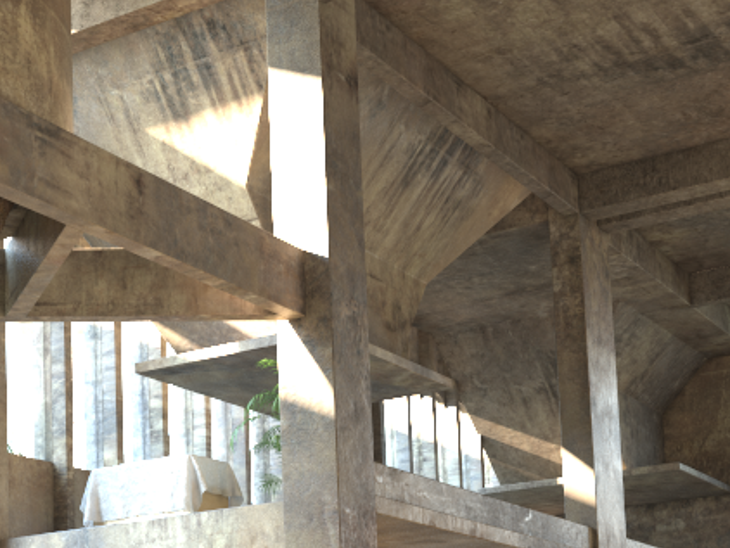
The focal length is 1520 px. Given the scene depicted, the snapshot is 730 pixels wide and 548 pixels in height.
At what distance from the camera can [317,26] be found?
15.4 metres

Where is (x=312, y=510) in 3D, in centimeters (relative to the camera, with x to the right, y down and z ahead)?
(-48, 219, 1411)

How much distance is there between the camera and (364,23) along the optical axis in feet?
54.8

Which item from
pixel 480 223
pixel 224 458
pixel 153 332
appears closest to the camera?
pixel 153 332

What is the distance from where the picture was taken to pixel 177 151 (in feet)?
57.4

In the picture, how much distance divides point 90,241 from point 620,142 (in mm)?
7142

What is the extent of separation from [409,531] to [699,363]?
15.0 meters

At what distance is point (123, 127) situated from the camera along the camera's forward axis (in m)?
17.6

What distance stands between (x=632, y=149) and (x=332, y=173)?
23.6 feet

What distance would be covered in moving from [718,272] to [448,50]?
9.86 meters

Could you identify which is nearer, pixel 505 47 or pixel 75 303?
pixel 75 303

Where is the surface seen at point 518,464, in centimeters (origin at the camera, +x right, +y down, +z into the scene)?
(285, 350, 2833)

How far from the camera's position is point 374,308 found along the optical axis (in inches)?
768

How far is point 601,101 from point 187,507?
747cm

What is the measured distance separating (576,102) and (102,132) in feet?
19.2

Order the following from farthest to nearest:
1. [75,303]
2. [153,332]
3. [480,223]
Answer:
[480,223], [153,332], [75,303]

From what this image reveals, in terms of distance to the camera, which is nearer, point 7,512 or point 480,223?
point 7,512

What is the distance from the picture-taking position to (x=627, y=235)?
23.8 m

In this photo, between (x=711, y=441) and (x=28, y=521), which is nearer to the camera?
(x=28, y=521)

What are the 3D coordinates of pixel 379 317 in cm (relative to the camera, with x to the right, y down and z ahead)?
(18, 55, 1959)

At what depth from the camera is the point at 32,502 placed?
17218 millimetres

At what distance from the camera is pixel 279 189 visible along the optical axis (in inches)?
598

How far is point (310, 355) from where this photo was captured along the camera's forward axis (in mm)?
14549
